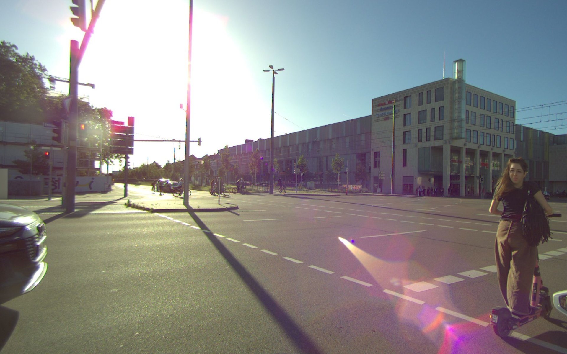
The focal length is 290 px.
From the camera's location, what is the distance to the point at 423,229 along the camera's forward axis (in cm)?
901

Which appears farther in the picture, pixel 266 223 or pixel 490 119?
pixel 490 119

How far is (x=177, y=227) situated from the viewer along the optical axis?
26.5 feet

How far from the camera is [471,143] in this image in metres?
58.0

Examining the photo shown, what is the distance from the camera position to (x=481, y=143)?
197 ft

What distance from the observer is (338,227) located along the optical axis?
29.1 ft

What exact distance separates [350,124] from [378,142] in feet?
33.7

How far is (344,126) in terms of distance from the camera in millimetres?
74832

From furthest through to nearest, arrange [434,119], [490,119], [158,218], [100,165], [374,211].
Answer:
[490,119], [434,119], [100,165], [374,211], [158,218]

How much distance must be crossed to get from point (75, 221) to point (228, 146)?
3965cm

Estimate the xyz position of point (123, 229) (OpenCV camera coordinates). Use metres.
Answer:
(-4.11, 1.23, 7.38)

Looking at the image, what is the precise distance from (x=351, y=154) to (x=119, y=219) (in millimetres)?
67697

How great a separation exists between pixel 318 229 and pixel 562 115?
1998 cm

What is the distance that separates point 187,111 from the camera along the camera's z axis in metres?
14.2

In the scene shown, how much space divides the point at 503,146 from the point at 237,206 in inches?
2855

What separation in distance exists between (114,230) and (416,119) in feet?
200

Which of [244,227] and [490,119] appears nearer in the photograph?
[244,227]

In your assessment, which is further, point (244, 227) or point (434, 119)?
point (434, 119)

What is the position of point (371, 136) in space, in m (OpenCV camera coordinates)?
(19.87, -9.59, 67.47)

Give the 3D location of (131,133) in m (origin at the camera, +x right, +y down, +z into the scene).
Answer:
(-14.85, -4.23, 28.04)

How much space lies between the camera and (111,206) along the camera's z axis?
11796mm

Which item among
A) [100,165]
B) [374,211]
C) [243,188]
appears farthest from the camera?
[100,165]

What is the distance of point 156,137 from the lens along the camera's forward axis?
1145 inches
